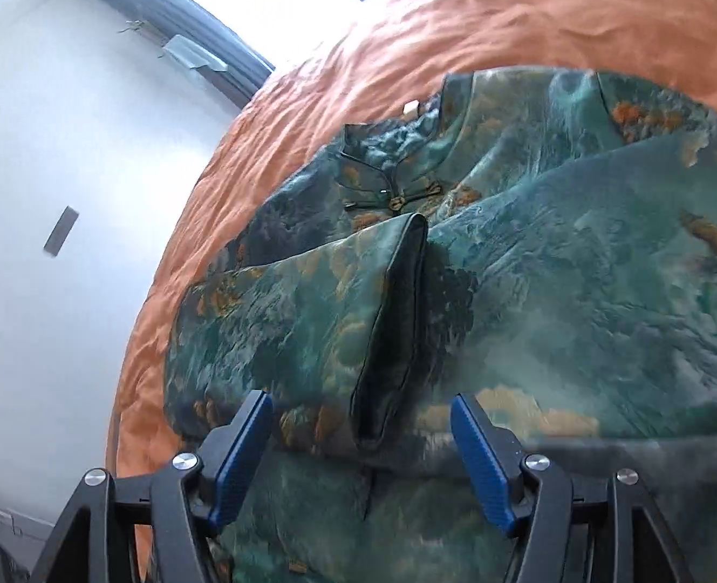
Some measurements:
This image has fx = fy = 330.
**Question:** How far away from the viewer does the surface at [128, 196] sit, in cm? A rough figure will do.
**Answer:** Maybe 146 cm.

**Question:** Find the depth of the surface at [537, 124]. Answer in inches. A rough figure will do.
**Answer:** I'd say 8 in.

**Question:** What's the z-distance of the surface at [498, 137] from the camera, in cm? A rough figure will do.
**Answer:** Somewhere near 22 cm.

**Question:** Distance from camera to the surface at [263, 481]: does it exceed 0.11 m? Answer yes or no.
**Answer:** yes

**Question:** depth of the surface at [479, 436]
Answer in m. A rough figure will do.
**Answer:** Its depth is about 0.09 m.

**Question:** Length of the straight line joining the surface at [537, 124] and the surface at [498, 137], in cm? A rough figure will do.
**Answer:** Close to 3 cm.

